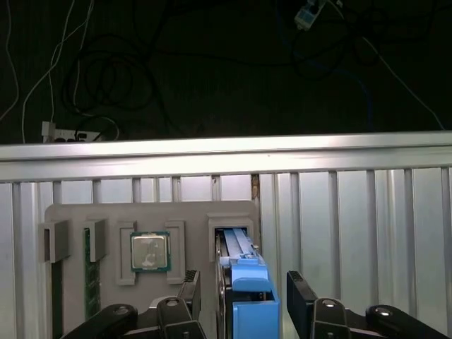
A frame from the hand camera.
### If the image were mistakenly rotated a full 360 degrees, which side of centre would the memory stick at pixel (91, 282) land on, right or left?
Left.

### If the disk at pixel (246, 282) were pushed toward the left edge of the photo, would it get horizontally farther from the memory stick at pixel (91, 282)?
No.

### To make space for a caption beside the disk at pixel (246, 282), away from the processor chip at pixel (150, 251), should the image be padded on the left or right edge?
Right.

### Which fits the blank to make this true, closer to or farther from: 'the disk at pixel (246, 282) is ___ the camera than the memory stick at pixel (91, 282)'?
Closer to.

